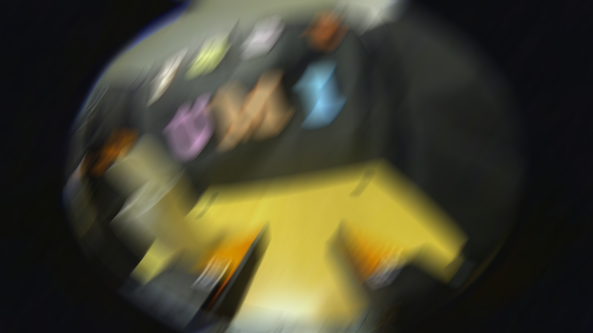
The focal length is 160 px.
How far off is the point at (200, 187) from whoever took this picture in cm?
Roughly 87.0 cm.
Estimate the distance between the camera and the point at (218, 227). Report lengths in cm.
Roughly 55.7 cm.
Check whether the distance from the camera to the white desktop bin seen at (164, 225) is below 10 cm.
No.
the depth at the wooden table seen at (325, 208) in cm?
Roughly 58.2 cm.
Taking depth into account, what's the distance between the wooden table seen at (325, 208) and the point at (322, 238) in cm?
Roughly 17.1 cm.
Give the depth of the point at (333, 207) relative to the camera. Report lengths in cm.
Roughly 58.0 cm.
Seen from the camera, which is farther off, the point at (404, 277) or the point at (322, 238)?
The point at (322, 238).
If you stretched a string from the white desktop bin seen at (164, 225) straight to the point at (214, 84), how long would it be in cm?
Roughly 84.0 cm.
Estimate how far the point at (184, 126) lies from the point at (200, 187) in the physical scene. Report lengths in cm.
Roughly 45.6 cm.
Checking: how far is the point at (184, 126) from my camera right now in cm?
Roughly 74.5 cm.
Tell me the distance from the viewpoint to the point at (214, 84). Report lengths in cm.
Roughly 69.1 cm.
